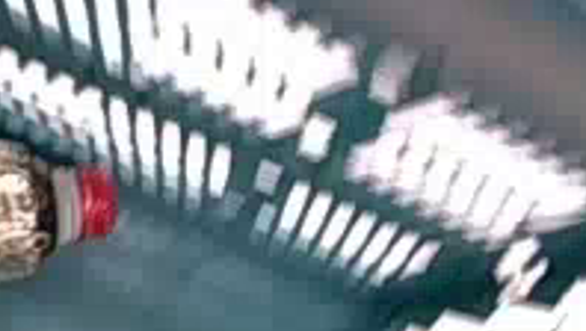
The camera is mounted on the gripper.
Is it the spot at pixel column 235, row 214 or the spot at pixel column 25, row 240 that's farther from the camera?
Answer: The spot at pixel column 235, row 214.
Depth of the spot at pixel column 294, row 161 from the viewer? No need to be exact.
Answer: 30 cm.
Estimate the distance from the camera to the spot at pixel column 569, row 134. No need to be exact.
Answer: 24 cm.
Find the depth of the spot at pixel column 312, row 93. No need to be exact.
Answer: 25 cm.
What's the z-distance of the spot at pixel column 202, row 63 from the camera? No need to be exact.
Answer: 25 cm.
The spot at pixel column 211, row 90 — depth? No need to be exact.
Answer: 26 cm.
